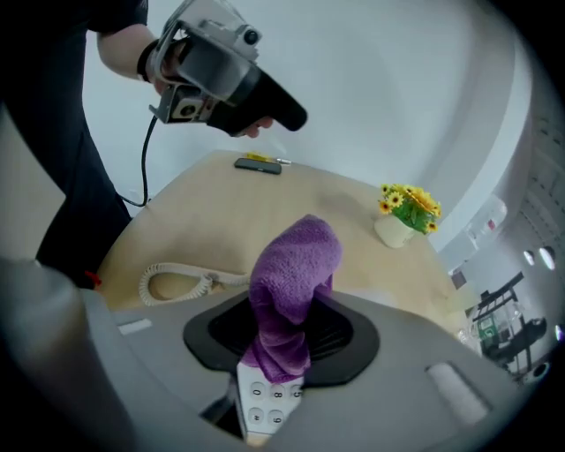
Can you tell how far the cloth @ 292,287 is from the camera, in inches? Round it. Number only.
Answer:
3
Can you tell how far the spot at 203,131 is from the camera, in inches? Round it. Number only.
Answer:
19
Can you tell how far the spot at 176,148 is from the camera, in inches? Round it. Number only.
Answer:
20
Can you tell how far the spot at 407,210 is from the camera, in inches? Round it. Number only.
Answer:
11
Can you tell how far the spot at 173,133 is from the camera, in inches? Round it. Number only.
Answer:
18
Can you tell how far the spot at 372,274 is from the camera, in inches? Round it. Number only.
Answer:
10
